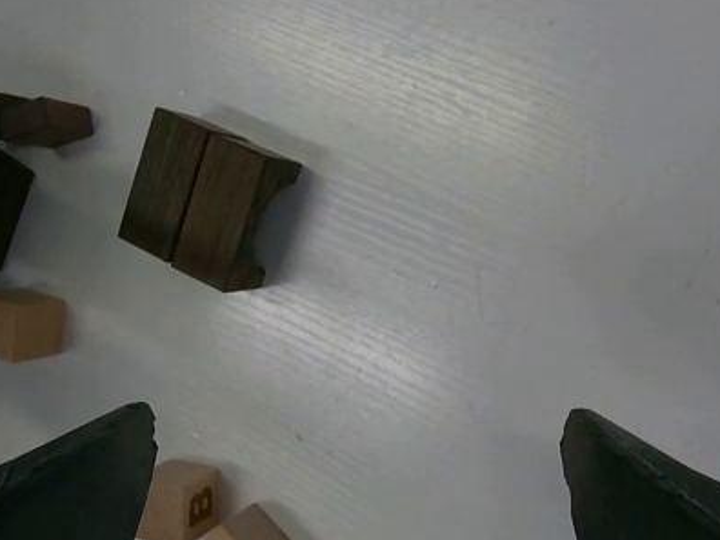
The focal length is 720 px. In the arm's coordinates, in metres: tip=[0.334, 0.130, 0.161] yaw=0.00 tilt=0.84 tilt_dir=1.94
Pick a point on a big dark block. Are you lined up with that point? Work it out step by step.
Big dark block: at (206, 197)
Spot straight below the gripper: (508, 342)
Error right in the image: about -0.119 m
Error up in the image: about 0.058 m
Image right, in the arm's axes = (cos(yaw), sin(yaw)) = (cos(0.00), sin(0.00)) = (1.000, 0.000)
Image up, in the arm's axes = (-sin(yaw), cos(yaw)) = (0.000, 1.000)
Move = error right * image right + error up * image up = -0.119 * (1.000, 0.000) + 0.058 * (0.000, 1.000) = (-0.119, 0.058) m
Target = tip + move = (0.334, 0.130) + (-0.119, 0.058) = (0.215, 0.188) m
Length of the move = sqrt((-0.119)^2 + 0.058^2) = 0.132 m
Lined up (within 0.02 m)? 0.132 >= 0.02, so no
